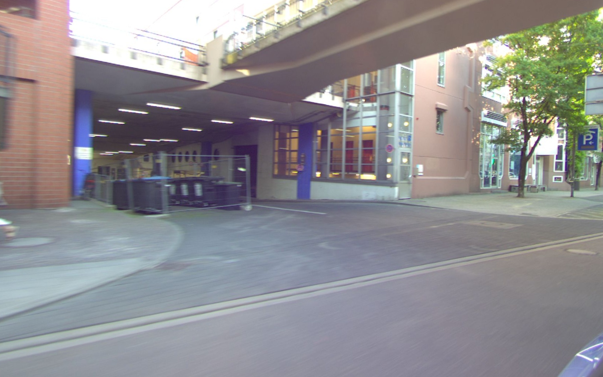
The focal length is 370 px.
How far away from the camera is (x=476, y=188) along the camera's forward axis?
76.7 ft

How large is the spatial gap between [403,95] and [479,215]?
1026cm

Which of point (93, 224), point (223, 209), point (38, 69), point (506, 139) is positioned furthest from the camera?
point (506, 139)

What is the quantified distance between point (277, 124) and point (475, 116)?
41.4 feet

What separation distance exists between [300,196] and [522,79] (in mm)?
13163

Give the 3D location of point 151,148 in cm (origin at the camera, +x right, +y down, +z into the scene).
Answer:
(-1684, -429, 4071)

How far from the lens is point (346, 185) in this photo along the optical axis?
66.4ft

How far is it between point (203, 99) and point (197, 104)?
1.06 metres

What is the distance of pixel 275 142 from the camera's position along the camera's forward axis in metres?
28.8

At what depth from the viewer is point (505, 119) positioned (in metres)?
25.4

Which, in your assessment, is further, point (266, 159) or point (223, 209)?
point (266, 159)

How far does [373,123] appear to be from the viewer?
67.7 ft

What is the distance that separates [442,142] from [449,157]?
1207mm

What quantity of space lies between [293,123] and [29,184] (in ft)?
51.1

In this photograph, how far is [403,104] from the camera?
69.7ft

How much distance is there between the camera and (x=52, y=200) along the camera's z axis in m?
10.5

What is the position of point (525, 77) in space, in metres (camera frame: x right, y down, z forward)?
(10.60, -5.04, 17.50)

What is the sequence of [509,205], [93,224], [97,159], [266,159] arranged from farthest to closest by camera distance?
[97,159] → [266,159] → [509,205] → [93,224]

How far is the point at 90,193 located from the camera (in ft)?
45.9

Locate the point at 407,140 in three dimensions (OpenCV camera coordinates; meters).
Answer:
(5.21, -2.29, 18.16)

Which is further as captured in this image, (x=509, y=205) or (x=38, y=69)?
(x=509, y=205)

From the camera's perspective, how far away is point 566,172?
31.1 meters

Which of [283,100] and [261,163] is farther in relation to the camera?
[261,163]
